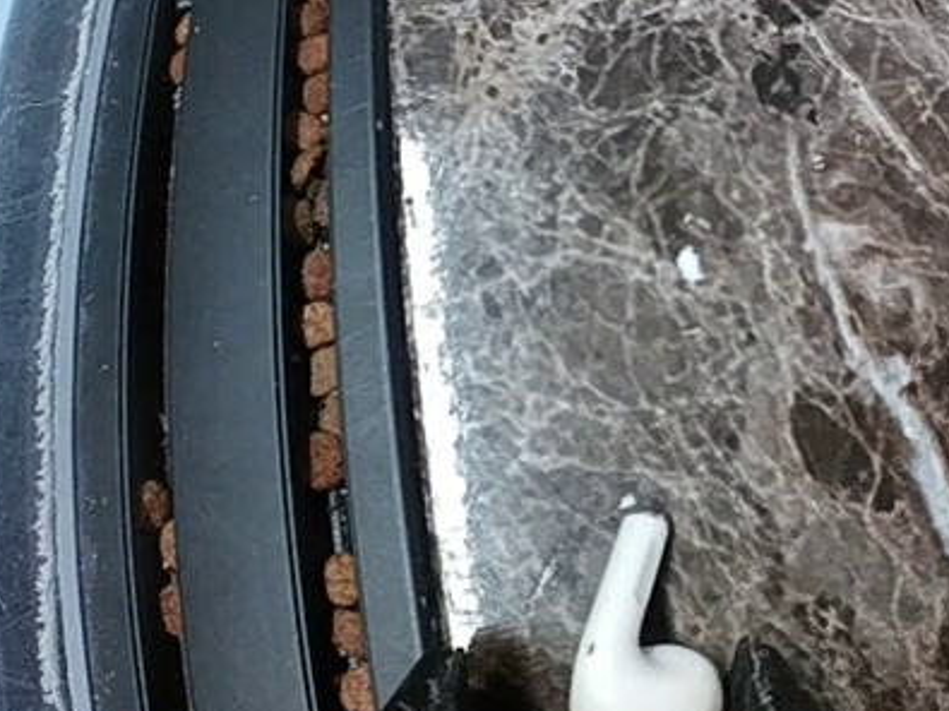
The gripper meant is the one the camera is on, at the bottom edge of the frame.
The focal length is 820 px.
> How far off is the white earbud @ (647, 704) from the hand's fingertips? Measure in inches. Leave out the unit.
0.3
